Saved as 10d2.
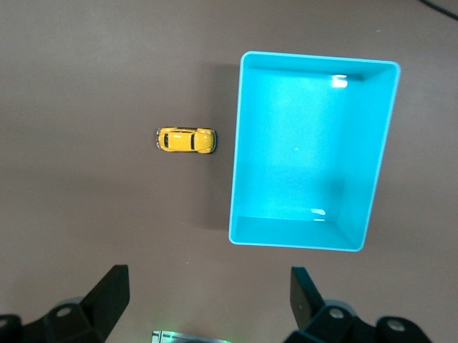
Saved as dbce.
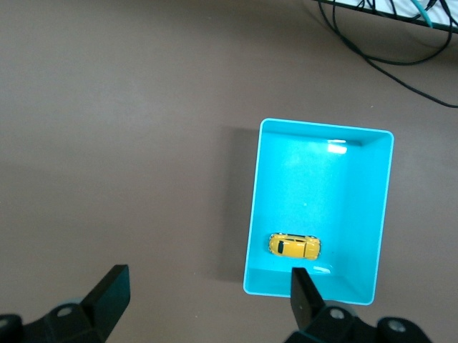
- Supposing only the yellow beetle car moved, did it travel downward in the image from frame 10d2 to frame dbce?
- yes
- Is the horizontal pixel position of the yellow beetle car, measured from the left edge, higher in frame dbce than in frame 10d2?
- yes
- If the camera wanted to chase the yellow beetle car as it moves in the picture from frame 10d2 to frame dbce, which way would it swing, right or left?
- right
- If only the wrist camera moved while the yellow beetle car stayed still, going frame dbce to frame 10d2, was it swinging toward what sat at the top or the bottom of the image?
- the bottom
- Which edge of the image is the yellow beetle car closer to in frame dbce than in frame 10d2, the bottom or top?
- bottom
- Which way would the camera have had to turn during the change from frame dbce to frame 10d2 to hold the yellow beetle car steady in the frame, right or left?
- left
